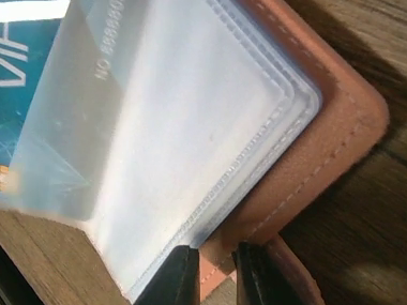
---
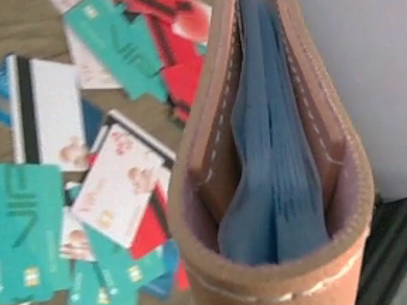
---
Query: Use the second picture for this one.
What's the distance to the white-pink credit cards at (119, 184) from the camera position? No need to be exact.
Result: 441 mm
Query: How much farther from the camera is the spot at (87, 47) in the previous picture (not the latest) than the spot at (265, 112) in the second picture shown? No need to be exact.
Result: 23 mm
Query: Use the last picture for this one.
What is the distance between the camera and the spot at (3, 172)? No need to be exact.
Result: 385 mm
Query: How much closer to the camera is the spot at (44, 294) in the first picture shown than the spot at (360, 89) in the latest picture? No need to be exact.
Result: 527 mm
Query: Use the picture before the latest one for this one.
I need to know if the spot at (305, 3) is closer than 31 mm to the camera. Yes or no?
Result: No
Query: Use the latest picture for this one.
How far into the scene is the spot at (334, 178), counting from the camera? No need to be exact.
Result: 61 mm
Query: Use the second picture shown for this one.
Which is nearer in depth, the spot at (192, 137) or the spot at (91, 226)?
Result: The spot at (192, 137)
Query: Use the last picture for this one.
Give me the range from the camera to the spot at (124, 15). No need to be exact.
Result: 498 mm
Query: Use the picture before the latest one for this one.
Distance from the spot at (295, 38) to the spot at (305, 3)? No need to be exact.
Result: 7 mm
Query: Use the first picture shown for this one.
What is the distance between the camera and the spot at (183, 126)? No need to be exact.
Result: 87 mm
